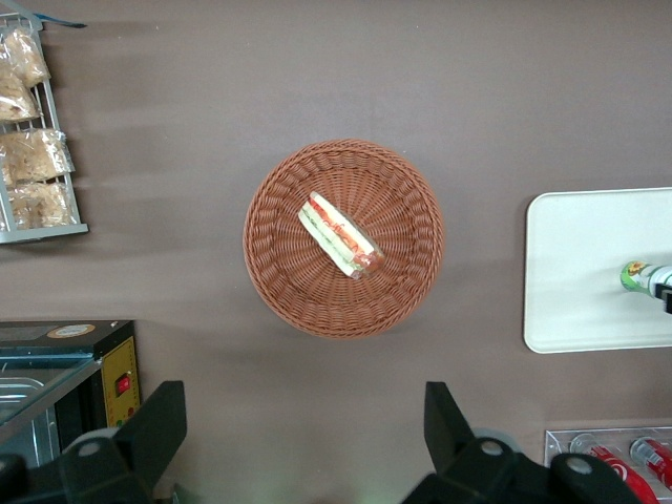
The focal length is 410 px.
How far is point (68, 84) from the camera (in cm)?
57.4
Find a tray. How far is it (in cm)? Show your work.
Position in the image: (588, 274)
Opposite edges: (597, 191), (597, 350)
Apparent size = 350 - 191 = 159 px
Real size: about 25.4 cm
Distance from the camera = focal length * real size / apparent size = 410 * 25.4 / 159 = 65.5 cm
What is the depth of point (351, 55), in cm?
58.1
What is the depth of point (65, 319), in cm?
62.9
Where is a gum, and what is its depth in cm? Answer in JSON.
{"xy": [636, 276], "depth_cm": 60.2}
